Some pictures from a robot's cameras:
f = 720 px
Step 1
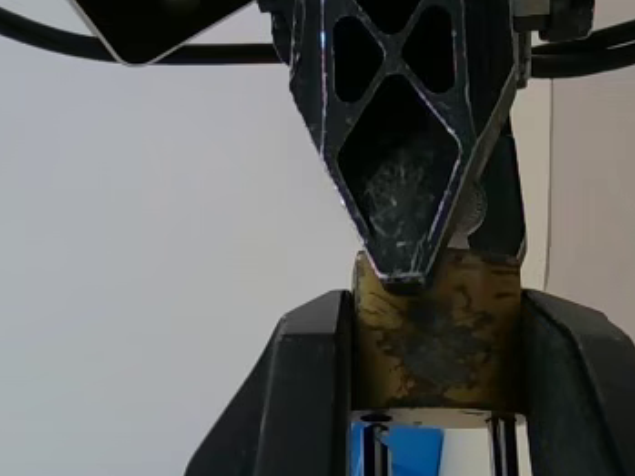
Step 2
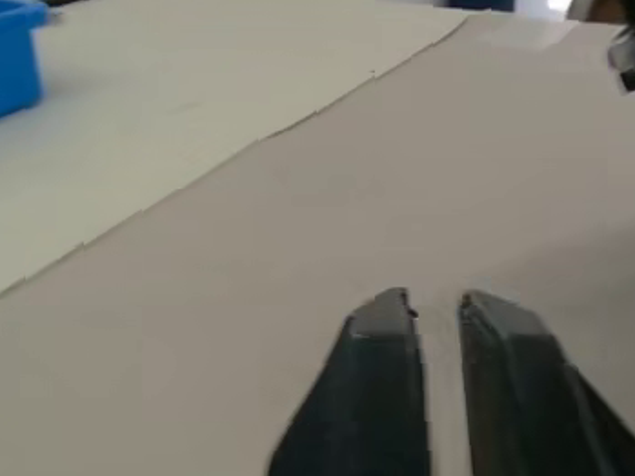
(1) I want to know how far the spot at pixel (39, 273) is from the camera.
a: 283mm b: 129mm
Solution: a
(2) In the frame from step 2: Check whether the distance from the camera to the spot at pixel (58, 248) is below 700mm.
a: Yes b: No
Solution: a
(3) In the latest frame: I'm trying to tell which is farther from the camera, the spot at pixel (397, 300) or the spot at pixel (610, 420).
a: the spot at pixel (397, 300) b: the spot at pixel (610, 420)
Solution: a
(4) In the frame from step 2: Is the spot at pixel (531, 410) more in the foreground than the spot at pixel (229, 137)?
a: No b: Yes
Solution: b
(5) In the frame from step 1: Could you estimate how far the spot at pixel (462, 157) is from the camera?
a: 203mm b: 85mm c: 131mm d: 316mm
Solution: b
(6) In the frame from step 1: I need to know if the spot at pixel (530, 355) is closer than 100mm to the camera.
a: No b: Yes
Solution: b
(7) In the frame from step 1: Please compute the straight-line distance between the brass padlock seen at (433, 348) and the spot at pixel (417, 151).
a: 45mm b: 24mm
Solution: b
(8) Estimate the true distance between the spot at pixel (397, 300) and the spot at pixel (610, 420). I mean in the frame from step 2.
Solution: 31mm.
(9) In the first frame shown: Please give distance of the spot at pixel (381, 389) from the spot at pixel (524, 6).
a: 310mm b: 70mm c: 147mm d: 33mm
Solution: b
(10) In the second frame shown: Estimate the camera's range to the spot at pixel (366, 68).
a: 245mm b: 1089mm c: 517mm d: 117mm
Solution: c
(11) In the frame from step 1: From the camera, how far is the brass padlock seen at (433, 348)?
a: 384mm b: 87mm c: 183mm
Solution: b
